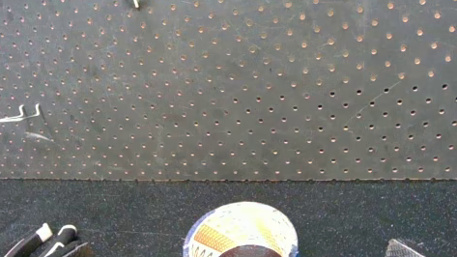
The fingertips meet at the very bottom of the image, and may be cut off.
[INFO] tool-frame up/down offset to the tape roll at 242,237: down by 140 millimetres
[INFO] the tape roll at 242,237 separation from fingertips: 204 millimetres
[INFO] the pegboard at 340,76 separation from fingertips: 255 millimetres
